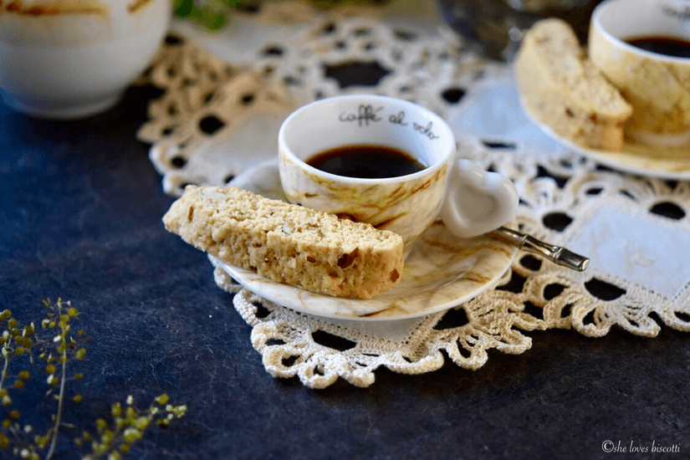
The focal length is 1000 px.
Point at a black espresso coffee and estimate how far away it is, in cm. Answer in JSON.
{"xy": [365, 161], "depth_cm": 36.2}
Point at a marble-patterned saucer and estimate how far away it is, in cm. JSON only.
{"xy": [421, 273], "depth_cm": 35.2}
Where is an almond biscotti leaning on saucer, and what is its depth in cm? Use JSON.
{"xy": [288, 241], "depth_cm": 32.4}
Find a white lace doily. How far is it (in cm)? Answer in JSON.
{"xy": [541, 177], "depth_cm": 41.7}
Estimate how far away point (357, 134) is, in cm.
36.9
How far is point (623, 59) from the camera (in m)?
0.40
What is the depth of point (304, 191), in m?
0.34
